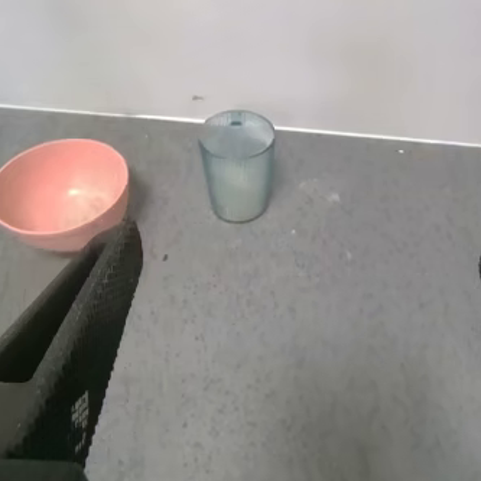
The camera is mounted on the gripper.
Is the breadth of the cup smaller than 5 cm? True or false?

False

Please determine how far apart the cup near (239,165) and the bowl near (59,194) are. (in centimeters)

23.4

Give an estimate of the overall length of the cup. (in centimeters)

13.0

